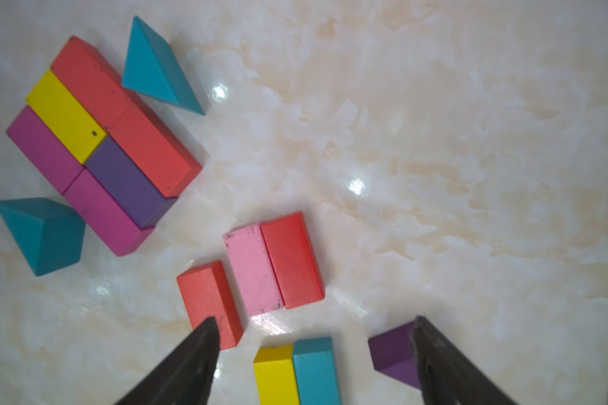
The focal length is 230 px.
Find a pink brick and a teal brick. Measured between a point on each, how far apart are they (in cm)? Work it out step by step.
Pink brick: pixel (244, 241), depth ~ 16.8 cm
Teal brick: pixel (313, 351), depth ~ 17.0 cm
Difference across the image ~ 9.1 cm
Depth difference = 17.0 - 16.8 = 0.2 cm
Total distance = sqrt(difference across the image**2 + depth difference**2) = sqrt(9.1**2 + 0.2**2) = 9.1 cm
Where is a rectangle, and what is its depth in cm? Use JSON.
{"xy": [60, 110], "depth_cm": 16.8}
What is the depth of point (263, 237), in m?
0.17
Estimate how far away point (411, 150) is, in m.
0.17
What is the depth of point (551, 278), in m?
0.17
